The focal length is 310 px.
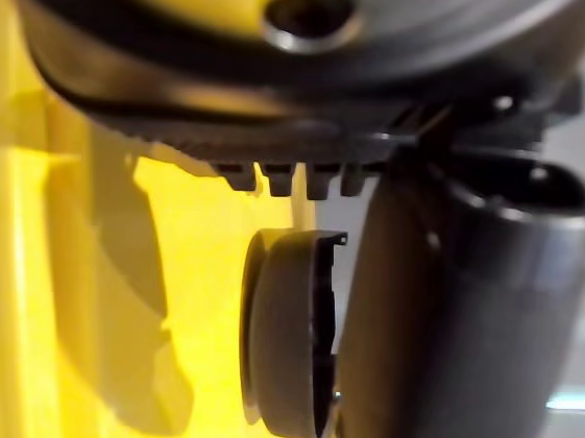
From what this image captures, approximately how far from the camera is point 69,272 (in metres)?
0.074

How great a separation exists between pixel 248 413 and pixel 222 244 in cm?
11.7

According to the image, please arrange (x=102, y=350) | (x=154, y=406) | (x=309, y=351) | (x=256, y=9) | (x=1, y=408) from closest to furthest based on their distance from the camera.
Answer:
(x=256, y=9) < (x=1, y=408) < (x=102, y=350) < (x=154, y=406) < (x=309, y=351)

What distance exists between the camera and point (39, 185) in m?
0.067

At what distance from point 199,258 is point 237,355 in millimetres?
72

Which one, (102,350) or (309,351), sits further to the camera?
(309,351)

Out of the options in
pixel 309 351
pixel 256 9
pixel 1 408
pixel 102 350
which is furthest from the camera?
pixel 309 351

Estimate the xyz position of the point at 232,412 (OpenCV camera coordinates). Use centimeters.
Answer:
(-3.3, 10.6, 16.8)

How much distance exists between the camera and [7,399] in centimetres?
6.2

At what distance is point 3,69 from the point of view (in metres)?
0.061

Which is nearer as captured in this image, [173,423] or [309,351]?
[173,423]

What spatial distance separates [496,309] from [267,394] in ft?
0.535

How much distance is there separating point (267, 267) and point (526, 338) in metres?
0.149

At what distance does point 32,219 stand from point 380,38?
7.5 centimetres

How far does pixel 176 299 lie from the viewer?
0.382ft

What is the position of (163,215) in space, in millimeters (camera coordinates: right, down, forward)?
(-45, -1, 109)

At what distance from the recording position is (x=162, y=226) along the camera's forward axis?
108mm

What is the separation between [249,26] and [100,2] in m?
0.019

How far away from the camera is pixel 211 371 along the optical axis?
14.3cm

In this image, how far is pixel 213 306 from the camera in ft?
0.472

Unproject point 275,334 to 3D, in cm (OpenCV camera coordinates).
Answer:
(-0.9, 6.4, 17.0)

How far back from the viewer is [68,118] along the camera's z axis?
0.073 metres

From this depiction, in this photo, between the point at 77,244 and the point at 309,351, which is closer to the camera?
the point at 77,244
